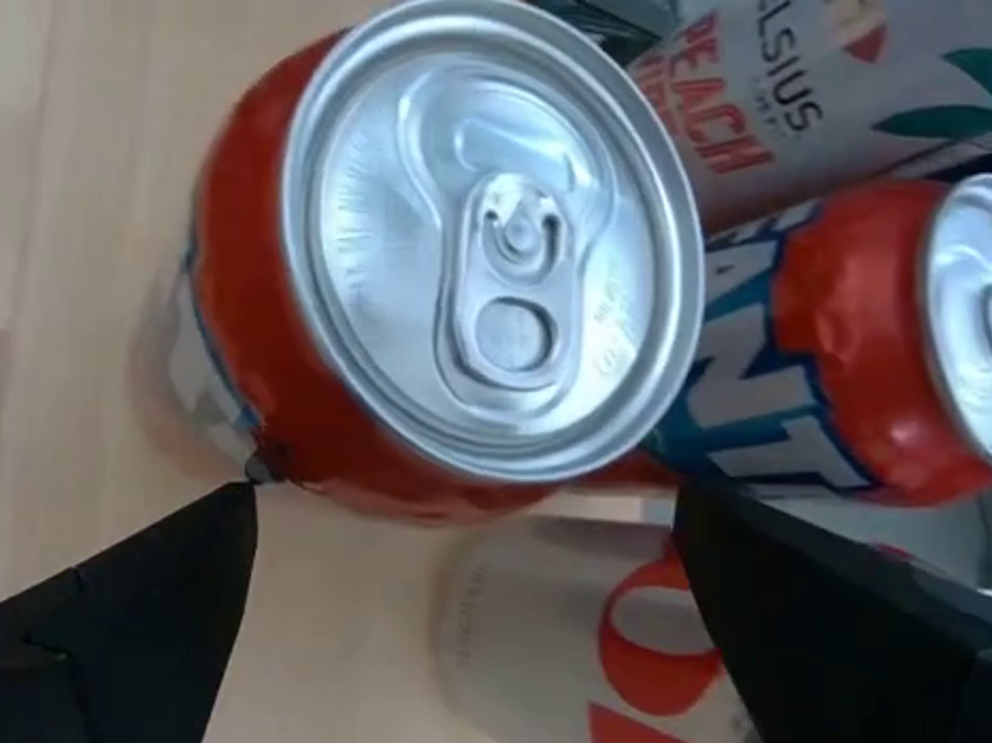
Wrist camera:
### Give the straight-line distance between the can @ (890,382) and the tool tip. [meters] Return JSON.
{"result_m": 0.072}

